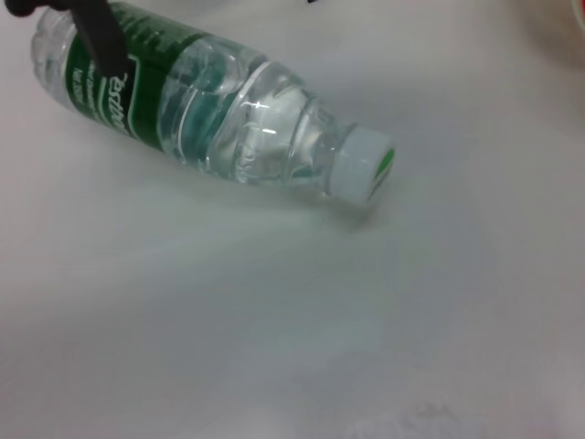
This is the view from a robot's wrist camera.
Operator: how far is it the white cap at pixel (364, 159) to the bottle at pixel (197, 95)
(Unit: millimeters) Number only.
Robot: 76
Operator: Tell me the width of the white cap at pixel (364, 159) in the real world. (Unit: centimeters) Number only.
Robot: 2.3
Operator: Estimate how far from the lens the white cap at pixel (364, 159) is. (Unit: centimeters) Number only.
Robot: 22.6
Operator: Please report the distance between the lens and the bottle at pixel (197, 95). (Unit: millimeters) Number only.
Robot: 237
